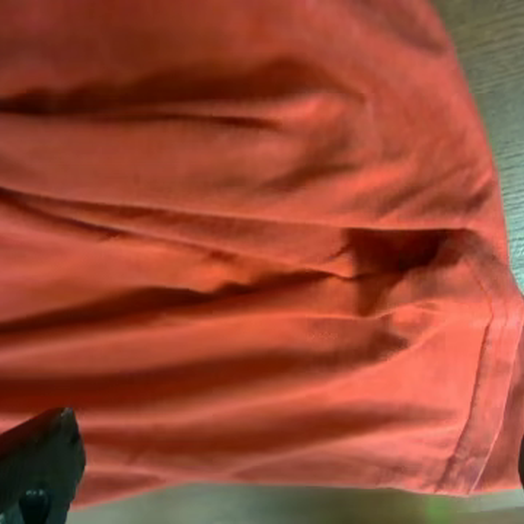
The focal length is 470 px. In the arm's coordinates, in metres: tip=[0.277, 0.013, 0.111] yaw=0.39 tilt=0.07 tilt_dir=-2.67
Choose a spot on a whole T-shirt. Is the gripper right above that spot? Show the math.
Whole T-shirt: at (175, 237)
Spot straight below the gripper: (322, 224)
Offset right in the image ~ -0.065 m
Offset up in the image ~ -0.007 m
Image right, in the arm's axes = (cos(yaw), sin(yaw)) = (cos(0.39), sin(0.39)) = (0.925, 0.380)
Image up, in the arm's axes = (-sin(yaw), cos(yaw)) = (-0.380, 0.925)
Move = offset right * image right + offset up * image up = -0.065 * (0.925, 0.380) + (-0.007) * (-0.380, 0.925) = (-0.057, -0.031) m
Goal = tip + move = (0.277, 0.013) + (-0.057, -0.031) = (0.220, -0.018) m
Length of the move = sqrt((-0.057)**2 + (-0.031)**2) = 0.065 m
Lined up (within 0.02 m)? 0.065 >= 0.02, so no
